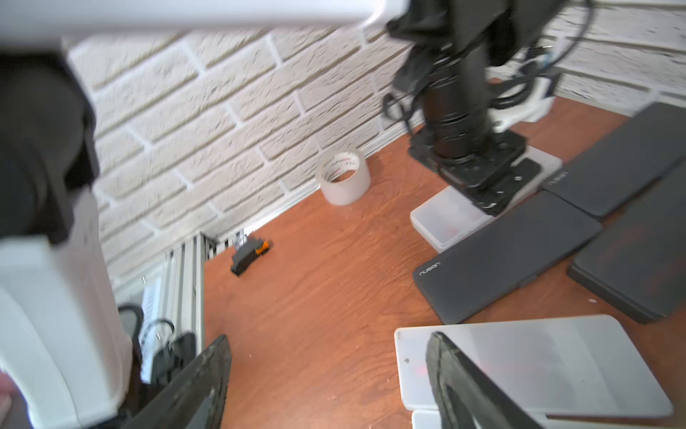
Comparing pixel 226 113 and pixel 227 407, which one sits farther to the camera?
pixel 226 113

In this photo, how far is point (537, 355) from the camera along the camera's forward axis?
21.9 centimetres

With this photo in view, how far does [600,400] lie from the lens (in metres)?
0.192

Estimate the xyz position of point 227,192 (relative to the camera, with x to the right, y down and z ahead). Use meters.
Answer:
(-0.221, -0.037, 0.514)

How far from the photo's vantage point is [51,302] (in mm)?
150

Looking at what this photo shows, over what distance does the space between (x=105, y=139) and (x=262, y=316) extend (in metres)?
0.357

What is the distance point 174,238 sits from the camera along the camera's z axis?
524mm

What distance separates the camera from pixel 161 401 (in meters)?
0.062

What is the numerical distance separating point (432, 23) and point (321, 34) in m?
0.317

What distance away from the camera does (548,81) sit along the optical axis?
23.7cm

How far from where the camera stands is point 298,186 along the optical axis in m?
0.579

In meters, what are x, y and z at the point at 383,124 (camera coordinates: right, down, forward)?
(0.126, -0.193, 0.575)

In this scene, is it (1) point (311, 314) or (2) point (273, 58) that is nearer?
(1) point (311, 314)

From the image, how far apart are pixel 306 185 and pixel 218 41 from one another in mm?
303

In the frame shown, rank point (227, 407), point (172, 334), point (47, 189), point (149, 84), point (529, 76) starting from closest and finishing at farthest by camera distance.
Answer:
point (47, 189), point (529, 76), point (227, 407), point (149, 84), point (172, 334)

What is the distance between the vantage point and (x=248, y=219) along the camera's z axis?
22.54 inches

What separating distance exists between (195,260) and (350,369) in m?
0.388
